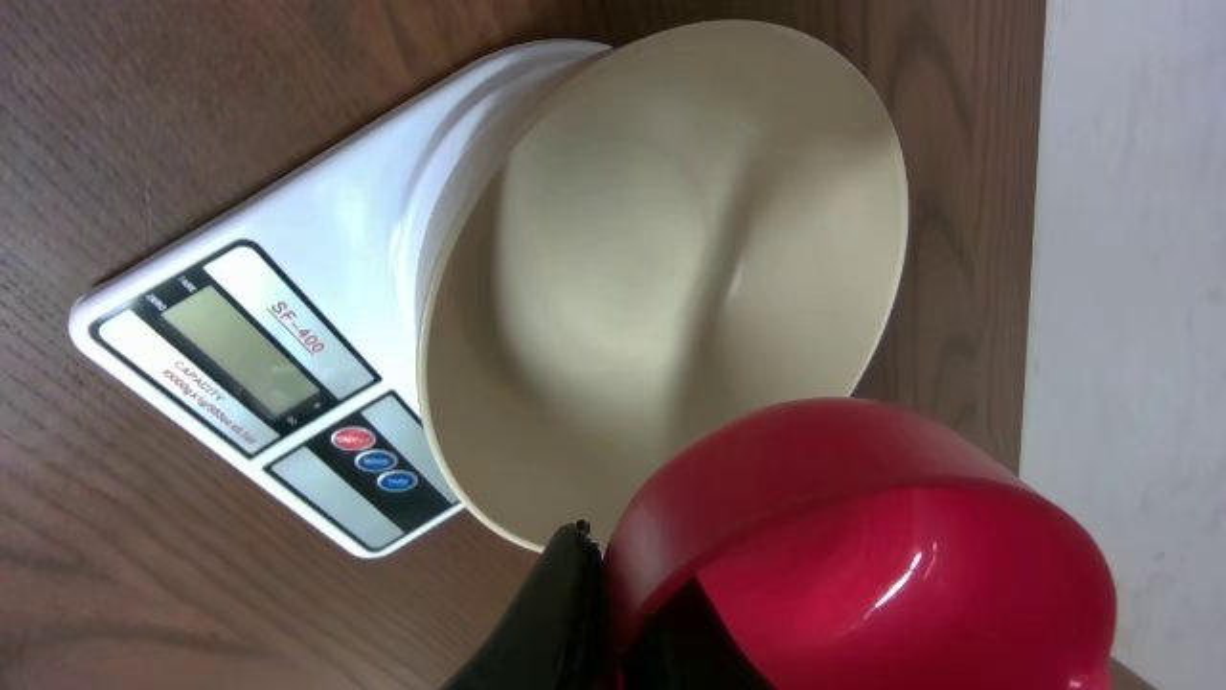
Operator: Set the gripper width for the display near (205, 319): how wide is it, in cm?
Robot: 1.8 cm
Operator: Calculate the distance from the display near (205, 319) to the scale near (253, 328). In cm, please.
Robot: 1.4 cm
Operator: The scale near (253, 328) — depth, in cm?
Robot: 20.2 cm
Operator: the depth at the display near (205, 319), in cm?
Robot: 19.4 cm
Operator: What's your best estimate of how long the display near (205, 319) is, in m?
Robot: 0.050 m
